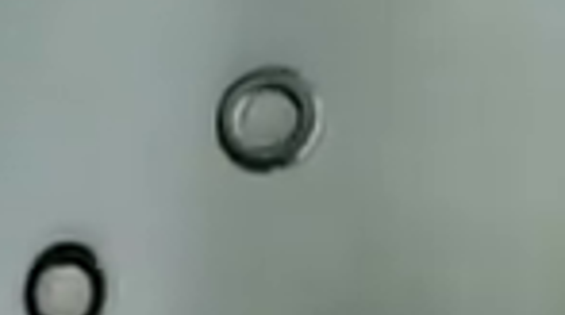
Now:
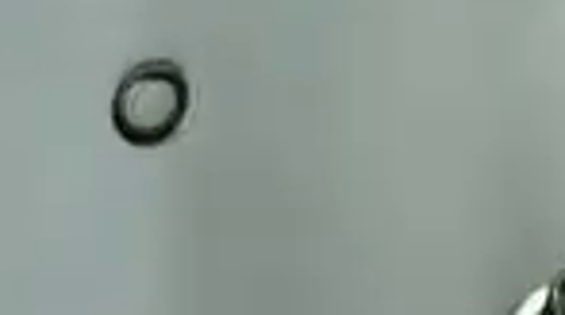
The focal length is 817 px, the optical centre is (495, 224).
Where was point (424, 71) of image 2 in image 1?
out of view
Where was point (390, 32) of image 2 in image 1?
out of view
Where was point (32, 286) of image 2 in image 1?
out of view
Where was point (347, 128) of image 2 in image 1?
out of view
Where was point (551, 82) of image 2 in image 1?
out of view
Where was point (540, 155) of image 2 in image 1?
out of view
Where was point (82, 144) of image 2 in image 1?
out of view
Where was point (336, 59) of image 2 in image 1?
out of view
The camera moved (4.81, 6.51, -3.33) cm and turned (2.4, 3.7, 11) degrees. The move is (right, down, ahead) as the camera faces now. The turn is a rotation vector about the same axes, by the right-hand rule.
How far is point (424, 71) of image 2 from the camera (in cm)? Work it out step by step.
In image 1: out of view, so can't triangulate
Depth ≈ 15.9 cm
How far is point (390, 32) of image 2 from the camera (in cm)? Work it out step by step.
In image 1: out of view, so can't triangulate
Depth ≈ 16.1 cm
